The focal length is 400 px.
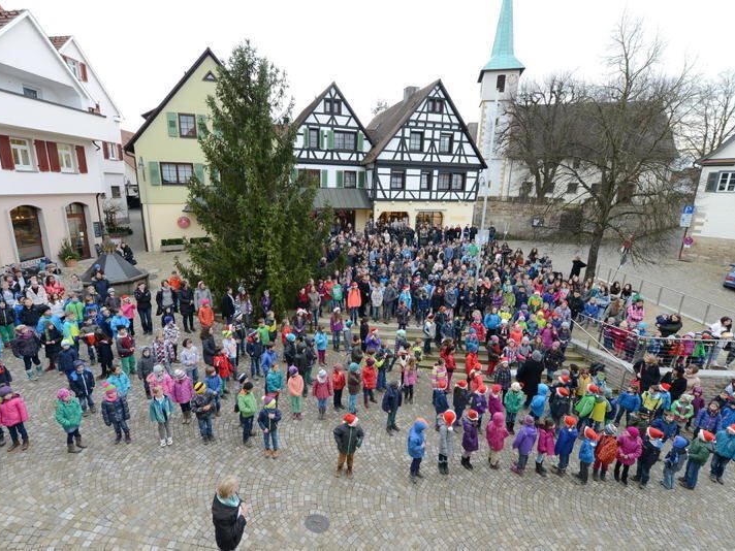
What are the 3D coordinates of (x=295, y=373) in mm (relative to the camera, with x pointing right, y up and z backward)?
(-1639, -2210, -8909)

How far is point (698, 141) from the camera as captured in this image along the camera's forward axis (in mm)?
37536

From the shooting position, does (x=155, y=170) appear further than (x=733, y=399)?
Yes

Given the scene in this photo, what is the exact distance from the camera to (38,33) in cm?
1840

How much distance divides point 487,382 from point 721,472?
5.31 metres

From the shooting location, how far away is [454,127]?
29.7 meters

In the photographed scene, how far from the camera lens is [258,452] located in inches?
313

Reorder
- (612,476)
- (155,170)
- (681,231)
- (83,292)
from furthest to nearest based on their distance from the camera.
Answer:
1. (681,231)
2. (155,170)
3. (83,292)
4. (612,476)

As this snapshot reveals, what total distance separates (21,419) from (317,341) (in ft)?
21.4

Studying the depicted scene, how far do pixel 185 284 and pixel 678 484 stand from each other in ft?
46.0

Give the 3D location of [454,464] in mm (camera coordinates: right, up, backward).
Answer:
(1809, -3956, -8328)

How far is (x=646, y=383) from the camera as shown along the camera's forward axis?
10.8 m

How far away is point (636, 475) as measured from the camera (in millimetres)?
8735

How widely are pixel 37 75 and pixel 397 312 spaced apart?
21.0 meters

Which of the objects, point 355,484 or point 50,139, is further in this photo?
point 50,139

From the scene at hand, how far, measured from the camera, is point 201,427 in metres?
8.00

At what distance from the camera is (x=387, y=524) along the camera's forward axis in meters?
6.61

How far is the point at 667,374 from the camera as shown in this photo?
10.7m

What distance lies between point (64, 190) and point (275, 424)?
68.2 ft

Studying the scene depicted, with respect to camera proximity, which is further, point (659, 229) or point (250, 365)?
point (659, 229)

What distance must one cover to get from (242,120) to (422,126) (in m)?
19.6

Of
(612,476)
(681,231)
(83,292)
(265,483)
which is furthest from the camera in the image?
(681,231)

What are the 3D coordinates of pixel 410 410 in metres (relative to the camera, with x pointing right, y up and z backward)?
(1.09, -3.46, -10.20)
